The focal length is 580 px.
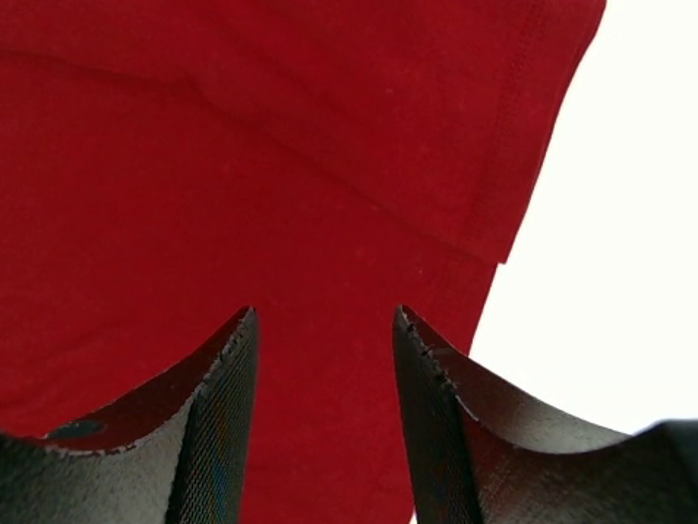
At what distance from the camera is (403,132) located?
10.34 inches

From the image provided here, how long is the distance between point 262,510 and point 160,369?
0.095 meters

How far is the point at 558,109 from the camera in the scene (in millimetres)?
262

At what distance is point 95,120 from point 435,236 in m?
0.168

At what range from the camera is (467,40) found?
0.250 metres

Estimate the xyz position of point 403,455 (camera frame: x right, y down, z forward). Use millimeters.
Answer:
(28, 103, 310)

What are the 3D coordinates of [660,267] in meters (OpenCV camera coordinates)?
(0.153, 0.002, 0.286)

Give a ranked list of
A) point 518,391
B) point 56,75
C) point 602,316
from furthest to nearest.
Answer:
point 602,316 > point 56,75 > point 518,391

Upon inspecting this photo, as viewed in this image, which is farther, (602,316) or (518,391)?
(602,316)

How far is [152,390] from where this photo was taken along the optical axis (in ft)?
0.299

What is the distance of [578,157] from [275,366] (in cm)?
17.9

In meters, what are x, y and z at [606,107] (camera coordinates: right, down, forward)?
(0.118, -0.071, 0.263)

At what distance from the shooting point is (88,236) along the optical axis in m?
0.275

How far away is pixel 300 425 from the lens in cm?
30.3

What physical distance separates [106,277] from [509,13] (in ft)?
0.738

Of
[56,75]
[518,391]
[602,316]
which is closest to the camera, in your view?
[518,391]

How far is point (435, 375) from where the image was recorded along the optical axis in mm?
98

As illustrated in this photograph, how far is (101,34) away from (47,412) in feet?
0.638

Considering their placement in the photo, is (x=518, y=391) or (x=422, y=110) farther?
(x=422, y=110)

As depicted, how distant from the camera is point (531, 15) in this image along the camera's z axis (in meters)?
0.246

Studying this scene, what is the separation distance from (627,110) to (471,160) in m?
0.074

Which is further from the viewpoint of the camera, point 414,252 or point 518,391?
point 414,252

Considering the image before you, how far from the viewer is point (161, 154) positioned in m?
0.265
